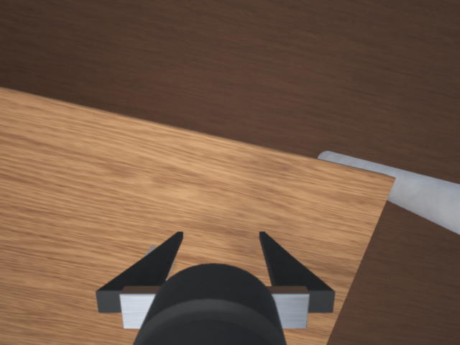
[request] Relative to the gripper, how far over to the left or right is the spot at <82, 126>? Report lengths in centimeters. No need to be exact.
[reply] Just about 20 cm to the left.
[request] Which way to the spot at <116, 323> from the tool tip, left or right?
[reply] Pretty sure it's left.
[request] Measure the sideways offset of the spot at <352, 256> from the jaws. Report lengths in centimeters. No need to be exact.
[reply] Close to 20 cm to the right.
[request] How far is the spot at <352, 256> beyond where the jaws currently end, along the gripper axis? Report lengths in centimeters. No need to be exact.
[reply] The spot at <352, 256> is 13 cm ahead.
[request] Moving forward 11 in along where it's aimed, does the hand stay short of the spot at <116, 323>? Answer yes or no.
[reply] No.
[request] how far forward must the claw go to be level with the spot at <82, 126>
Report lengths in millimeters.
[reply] About 134 mm along the axis.
